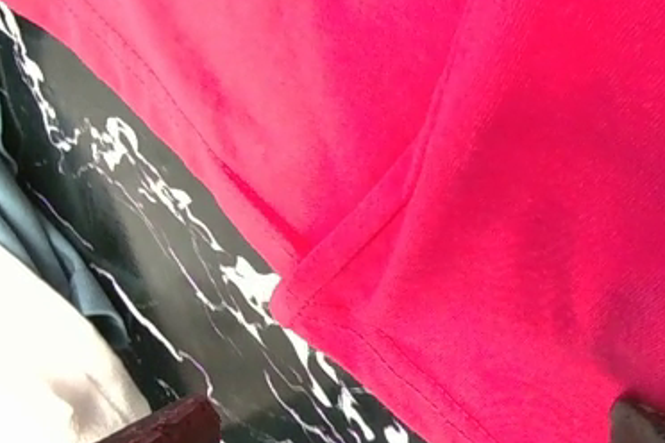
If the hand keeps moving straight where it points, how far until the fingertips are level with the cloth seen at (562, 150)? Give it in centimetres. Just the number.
1.7
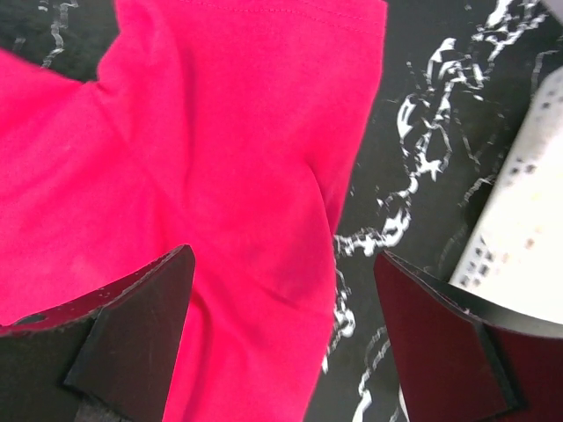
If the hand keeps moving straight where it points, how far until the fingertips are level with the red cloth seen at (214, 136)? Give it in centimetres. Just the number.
7.2
